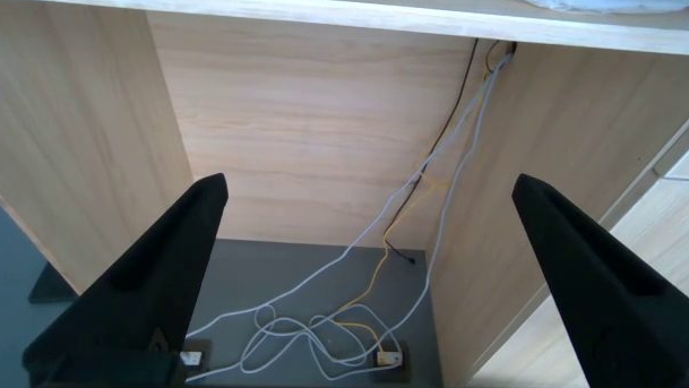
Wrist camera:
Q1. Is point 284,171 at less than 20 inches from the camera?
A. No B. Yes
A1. A

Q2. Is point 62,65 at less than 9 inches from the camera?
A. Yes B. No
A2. B

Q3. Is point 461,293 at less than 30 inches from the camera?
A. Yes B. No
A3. B

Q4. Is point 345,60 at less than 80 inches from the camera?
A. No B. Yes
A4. B

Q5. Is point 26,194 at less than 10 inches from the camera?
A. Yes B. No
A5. B

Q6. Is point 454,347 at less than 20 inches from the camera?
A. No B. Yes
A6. A

